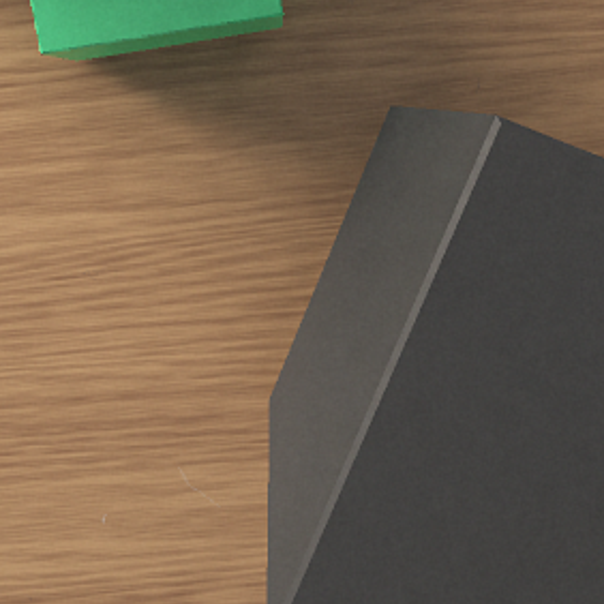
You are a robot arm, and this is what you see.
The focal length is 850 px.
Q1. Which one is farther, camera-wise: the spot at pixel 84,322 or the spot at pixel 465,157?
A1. That would be the spot at pixel 84,322.

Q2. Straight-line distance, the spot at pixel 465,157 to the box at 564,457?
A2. It comes to 4.1 cm.

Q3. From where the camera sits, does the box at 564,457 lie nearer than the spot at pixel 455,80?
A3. Yep.

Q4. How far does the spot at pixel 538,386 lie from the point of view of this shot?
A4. The camera is 11.3 cm from the spot at pixel 538,386.

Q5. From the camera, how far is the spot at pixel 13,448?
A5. Approximately 21.7 cm.

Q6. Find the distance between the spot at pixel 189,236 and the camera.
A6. About 20.5 cm.

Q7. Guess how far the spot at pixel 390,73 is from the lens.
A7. Estimated at 19.8 cm.

